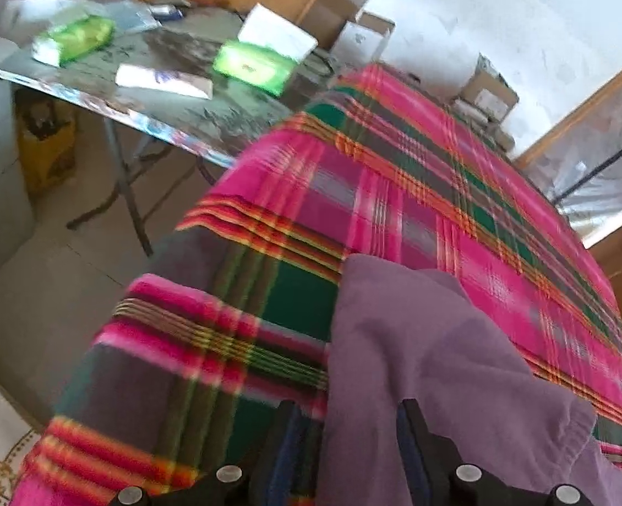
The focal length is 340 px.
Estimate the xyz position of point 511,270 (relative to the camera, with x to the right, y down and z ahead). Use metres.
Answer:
(0.205, 0.010, 0.307)

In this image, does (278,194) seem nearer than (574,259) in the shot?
Yes

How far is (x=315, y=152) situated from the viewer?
255mm

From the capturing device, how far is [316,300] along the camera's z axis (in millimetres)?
179

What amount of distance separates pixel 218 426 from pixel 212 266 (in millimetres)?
76

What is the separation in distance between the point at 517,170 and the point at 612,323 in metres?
0.36

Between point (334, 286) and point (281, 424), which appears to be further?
point (334, 286)

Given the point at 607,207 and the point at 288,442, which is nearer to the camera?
the point at 288,442

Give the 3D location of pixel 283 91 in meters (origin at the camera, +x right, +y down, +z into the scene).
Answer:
(-0.054, -0.288, 0.550)

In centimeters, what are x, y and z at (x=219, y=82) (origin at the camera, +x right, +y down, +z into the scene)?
(-15.3, -28.6, 49.6)

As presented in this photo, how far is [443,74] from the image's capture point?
3.987 ft

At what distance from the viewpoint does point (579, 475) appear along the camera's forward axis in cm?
17.4

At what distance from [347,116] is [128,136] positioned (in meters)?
0.88

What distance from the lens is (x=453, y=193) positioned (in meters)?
0.33

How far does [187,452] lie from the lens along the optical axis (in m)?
0.11

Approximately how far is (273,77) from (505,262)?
0.45m

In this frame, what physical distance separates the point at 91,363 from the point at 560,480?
27.4 centimetres

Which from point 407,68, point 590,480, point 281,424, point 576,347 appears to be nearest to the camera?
point 281,424

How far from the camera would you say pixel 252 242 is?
0.18m

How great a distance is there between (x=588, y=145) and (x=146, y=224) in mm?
1986

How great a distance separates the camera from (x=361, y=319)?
16.1 centimetres

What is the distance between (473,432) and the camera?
0.456 ft

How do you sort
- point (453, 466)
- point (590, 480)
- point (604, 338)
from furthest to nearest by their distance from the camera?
point (604, 338) > point (590, 480) > point (453, 466)
